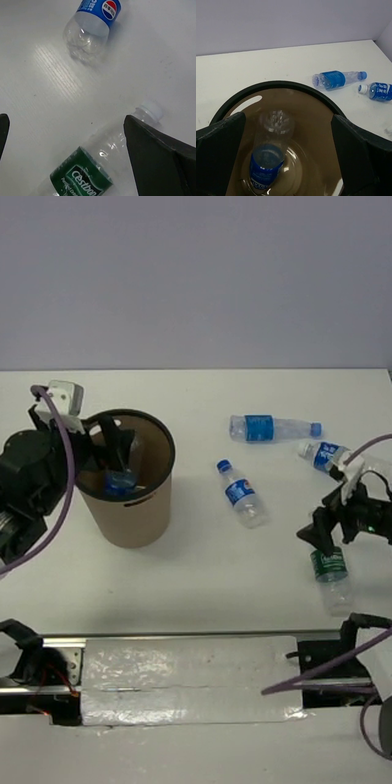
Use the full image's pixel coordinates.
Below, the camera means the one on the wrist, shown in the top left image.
Operator: right shift needed to reach the green-label bottle at x=81, y=179? (yes/no)
Robot: Yes.
Operator: Give me the range from the camera to the green-label bottle at x=81, y=179. (in meters)
Robot: About 0.234 m.
